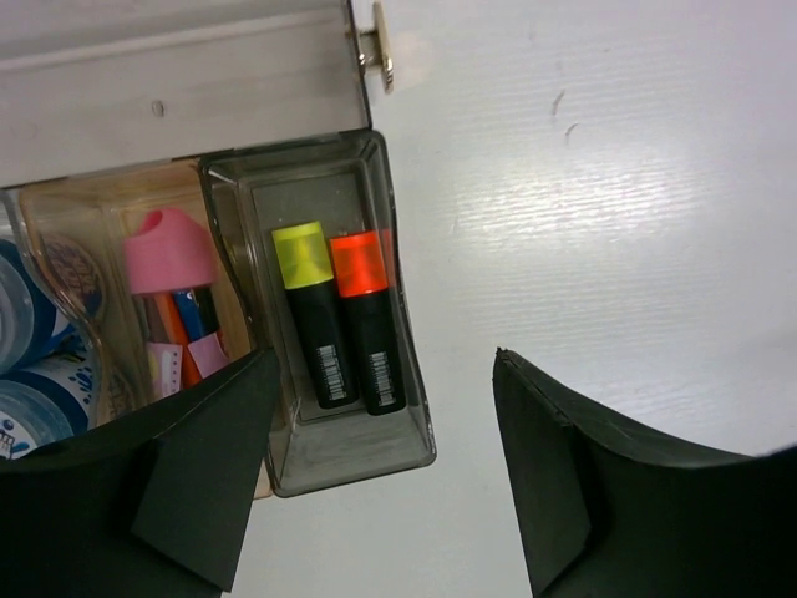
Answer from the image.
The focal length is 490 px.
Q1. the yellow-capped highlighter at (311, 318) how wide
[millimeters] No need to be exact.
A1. About 24 mm

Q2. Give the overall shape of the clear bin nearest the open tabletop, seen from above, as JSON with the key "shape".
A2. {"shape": "rectangular"}

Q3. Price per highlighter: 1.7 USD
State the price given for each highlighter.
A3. 1.7 USD

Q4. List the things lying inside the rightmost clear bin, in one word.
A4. Highlighters

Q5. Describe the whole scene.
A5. A camera looks down on a pale tabletop, with two dark gripper fingers reaching in from the bottom. On the left, clear bins hold two highlighters and a pink-topped item with colourful pieces, next to some blue and clear jars. A pale, box-like object with a small metal piece at its end sits at the top left.

